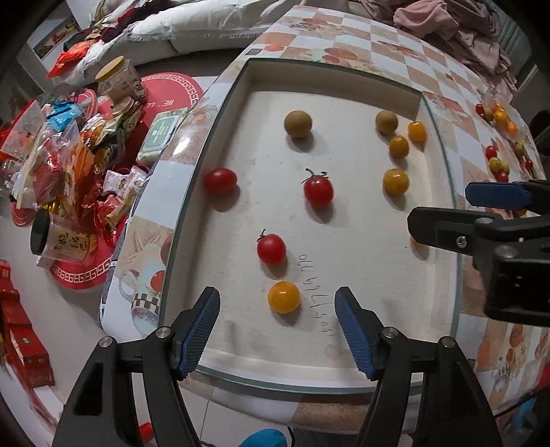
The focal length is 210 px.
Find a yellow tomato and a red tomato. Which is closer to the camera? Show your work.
Yellow tomato: at (283, 297), depth ~ 13.1 cm
Red tomato: at (220, 180), depth ~ 15.4 cm
Comparison: 13.1 < 15.4
Closer to the camera: yellow tomato
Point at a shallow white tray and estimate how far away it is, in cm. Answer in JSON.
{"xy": [356, 244], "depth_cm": 15.4}
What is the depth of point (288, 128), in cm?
16.5
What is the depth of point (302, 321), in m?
0.142
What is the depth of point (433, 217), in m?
0.084
